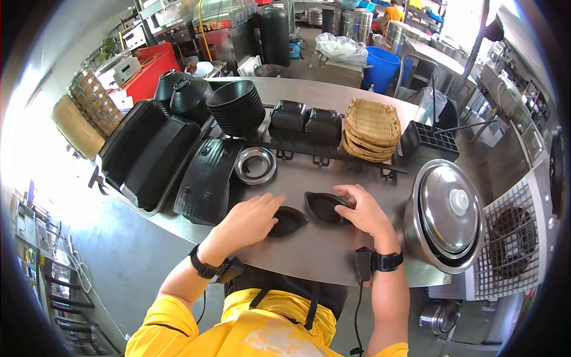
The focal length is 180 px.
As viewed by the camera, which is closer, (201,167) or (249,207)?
(249,207)

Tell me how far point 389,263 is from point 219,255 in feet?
1.02

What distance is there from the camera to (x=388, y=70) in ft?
5.34

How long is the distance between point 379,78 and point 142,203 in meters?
2.23

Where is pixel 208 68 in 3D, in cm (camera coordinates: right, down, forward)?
(-77.2, -106.1, 151.1)

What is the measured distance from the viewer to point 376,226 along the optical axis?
0.30 metres

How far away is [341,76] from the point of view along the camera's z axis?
162.2 centimetres

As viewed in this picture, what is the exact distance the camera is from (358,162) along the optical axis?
0.47 metres

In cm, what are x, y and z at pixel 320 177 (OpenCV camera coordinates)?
(9.4, 1.1, 48.0)

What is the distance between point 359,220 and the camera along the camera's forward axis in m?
0.33

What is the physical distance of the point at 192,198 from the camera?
366 mm

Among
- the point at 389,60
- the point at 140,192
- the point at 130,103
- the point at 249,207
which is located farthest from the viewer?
the point at 389,60

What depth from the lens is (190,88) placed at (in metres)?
0.49

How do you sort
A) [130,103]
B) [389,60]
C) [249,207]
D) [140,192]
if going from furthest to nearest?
[389,60], [130,103], [140,192], [249,207]

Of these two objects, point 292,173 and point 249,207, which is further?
point 292,173

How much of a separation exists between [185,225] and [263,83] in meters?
0.62

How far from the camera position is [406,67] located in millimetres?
1331

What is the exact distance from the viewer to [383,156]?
40.5 cm

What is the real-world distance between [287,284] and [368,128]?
547 millimetres

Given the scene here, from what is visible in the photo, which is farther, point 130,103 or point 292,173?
point 130,103

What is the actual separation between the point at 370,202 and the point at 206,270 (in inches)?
13.21

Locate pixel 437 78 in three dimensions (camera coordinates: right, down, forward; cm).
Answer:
(140.1, -87.1, 105.3)

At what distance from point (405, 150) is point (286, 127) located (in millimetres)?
355
